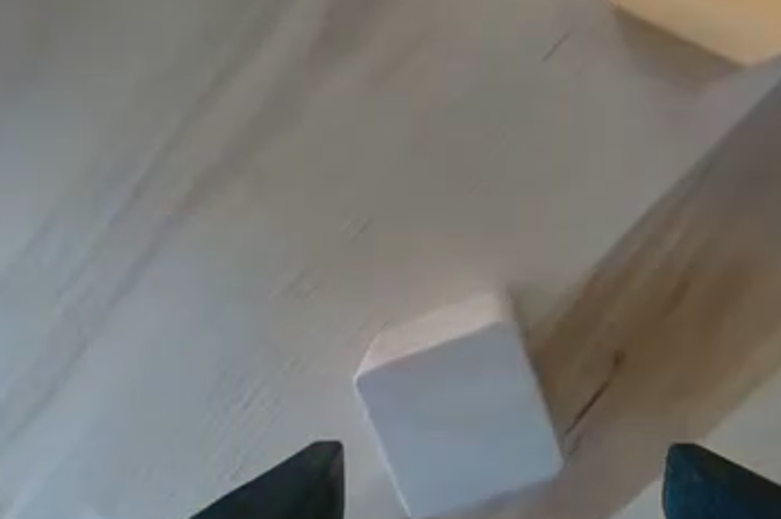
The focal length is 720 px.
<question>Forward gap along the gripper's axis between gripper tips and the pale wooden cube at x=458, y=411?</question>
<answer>0.015 m</answer>
